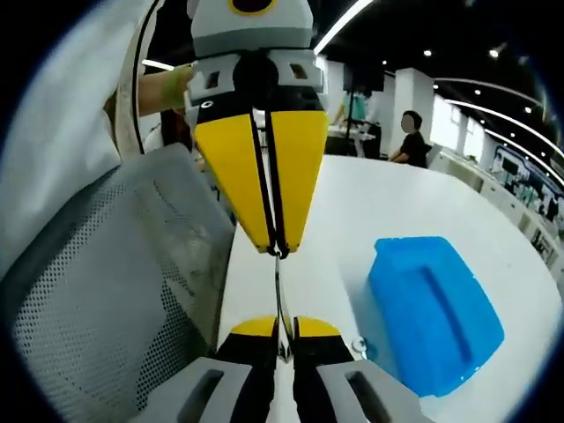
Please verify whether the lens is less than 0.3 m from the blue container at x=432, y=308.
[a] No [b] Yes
b
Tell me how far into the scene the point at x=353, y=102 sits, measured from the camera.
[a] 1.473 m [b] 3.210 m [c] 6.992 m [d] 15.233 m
a
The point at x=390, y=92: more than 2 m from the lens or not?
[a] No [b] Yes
b
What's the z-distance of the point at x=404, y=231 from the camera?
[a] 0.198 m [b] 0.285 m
b
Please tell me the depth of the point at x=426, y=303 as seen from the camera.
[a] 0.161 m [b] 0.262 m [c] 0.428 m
a
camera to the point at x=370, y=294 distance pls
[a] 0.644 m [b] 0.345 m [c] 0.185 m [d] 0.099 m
c
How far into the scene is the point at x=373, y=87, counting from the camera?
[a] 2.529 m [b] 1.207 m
b
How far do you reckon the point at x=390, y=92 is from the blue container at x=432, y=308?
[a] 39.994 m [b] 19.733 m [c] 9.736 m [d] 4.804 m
d
